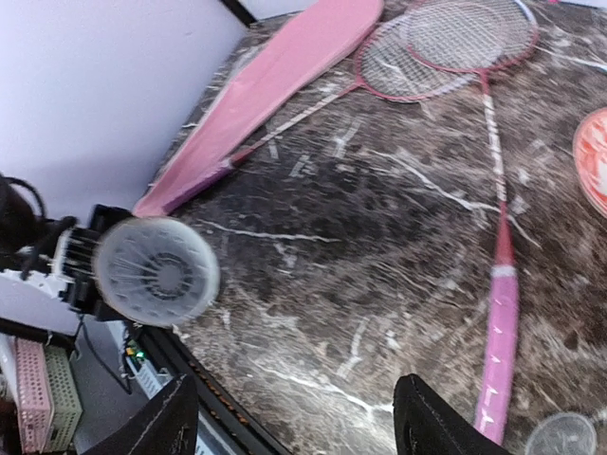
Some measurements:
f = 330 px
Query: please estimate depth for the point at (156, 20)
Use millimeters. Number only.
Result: 632
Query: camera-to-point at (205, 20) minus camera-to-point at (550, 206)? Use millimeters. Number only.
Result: 470
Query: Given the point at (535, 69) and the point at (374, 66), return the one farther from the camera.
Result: point at (374, 66)
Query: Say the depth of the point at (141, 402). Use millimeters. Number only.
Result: 468
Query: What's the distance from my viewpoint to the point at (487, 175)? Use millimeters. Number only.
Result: 298
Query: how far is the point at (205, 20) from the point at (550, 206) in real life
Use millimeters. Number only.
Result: 859
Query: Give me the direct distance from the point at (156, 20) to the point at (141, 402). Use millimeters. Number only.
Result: 829
